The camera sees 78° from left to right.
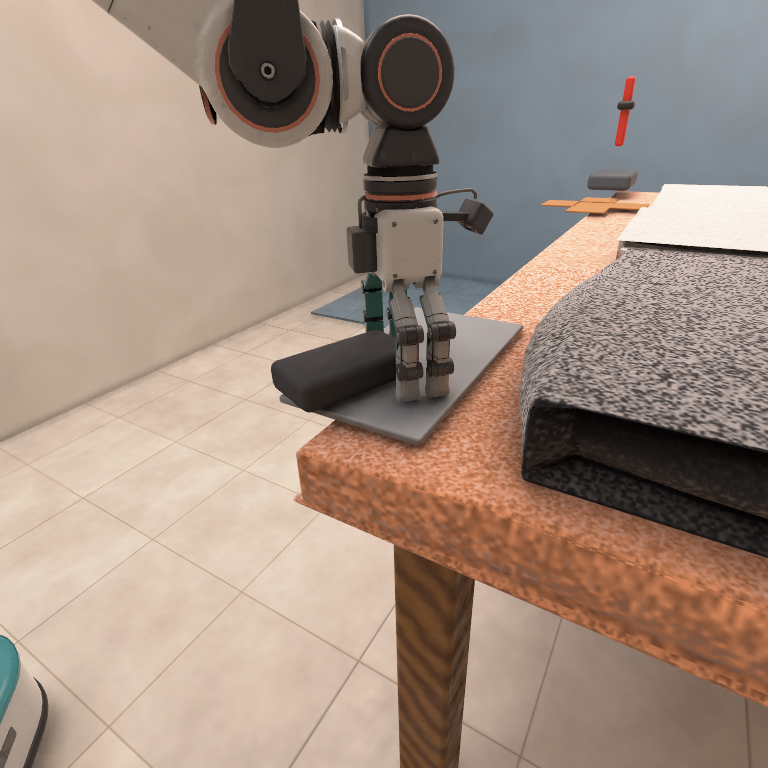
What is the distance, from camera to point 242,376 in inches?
82.57

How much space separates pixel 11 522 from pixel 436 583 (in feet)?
4.657

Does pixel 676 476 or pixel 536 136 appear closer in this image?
pixel 676 476

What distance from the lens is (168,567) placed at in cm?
118.6

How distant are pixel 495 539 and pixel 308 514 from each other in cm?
108.2

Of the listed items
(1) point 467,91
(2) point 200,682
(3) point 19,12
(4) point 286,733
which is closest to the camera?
(4) point 286,733

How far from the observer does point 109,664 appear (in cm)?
97.3

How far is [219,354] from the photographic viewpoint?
2312mm

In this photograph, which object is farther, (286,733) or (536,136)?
(536,136)

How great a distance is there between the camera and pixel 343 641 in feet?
3.285

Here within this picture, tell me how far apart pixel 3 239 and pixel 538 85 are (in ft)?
8.384

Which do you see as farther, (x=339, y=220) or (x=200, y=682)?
(x=339, y=220)

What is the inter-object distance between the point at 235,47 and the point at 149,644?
1.118m

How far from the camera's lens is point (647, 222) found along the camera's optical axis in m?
0.872

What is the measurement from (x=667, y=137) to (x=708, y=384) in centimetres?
265.5

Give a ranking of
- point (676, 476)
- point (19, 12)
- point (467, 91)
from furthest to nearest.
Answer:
point (467, 91), point (19, 12), point (676, 476)

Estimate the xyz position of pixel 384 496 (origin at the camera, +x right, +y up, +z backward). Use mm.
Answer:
(0, -85, -359)

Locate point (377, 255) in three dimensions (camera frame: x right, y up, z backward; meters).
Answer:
(-0.006, 0.112, -0.415)

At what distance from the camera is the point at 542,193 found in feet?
9.051

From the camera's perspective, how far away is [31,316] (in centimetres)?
169.5

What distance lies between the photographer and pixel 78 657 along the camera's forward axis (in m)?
0.988

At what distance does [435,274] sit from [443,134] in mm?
2892

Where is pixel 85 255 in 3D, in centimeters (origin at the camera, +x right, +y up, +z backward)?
(-113.1, 48.7, -180.5)
